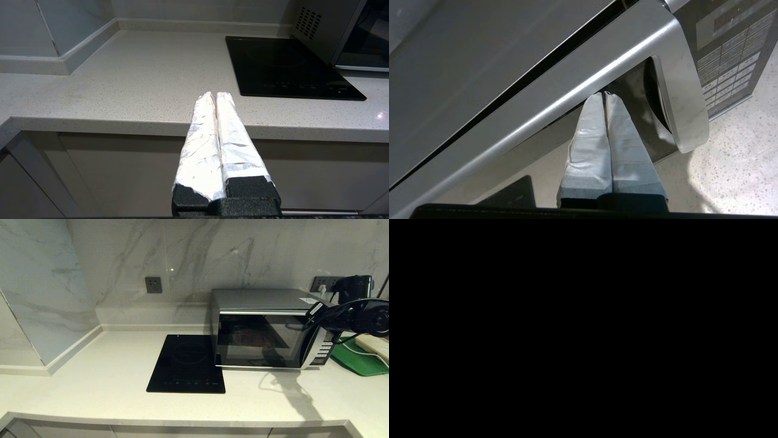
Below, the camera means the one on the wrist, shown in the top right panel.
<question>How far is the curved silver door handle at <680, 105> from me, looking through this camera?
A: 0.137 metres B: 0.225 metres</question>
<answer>A: 0.137 metres</answer>
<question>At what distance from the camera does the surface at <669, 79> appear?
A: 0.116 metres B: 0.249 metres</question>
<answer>A: 0.116 metres</answer>
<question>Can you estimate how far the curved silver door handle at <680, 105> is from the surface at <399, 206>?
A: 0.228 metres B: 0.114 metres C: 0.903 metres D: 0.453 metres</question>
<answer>A: 0.228 metres</answer>
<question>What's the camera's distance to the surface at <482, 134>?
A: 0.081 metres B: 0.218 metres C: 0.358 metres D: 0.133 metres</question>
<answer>D: 0.133 metres</answer>
